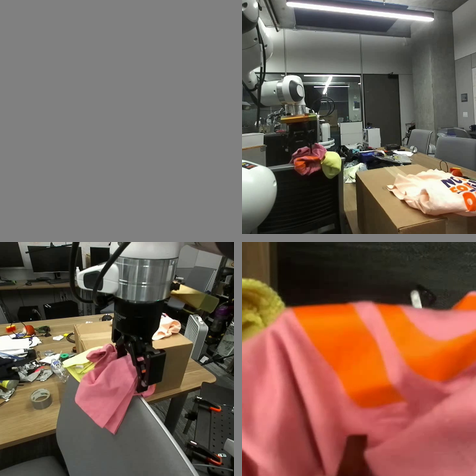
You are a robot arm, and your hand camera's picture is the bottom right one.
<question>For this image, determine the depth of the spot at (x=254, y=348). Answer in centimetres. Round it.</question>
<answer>17 centimetres.</answer>
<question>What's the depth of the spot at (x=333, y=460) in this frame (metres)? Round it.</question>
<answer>0.16 metres.</answer>
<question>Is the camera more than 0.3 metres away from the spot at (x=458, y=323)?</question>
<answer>Nope.</answer>
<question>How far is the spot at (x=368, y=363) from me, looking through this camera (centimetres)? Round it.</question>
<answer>16 centimetres.</answer>
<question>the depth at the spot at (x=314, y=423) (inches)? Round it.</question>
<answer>6 inches.</answer>
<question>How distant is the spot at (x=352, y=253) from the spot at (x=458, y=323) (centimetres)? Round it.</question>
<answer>113 centimetres.</answer>
